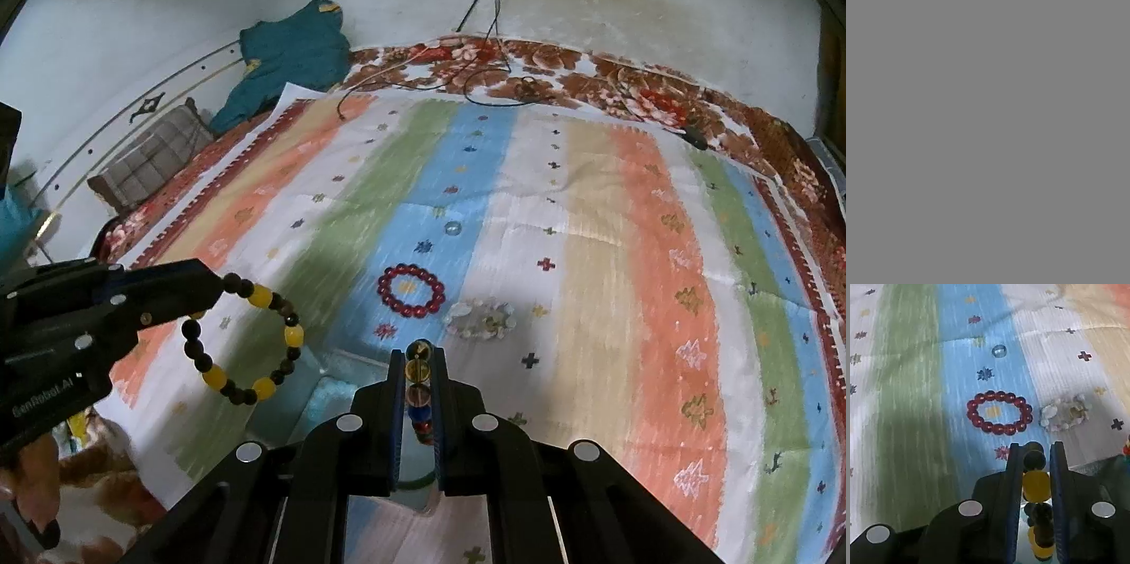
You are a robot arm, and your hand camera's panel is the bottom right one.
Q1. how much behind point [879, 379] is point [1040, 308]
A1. 3.0in.

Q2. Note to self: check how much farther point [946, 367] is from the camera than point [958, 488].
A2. 3.4in.

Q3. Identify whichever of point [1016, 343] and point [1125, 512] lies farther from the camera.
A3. Point [1016, 343].

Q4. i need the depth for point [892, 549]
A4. 2.9in.

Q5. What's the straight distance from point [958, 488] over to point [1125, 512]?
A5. 9.7in.

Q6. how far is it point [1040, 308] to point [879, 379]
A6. 11.0in.

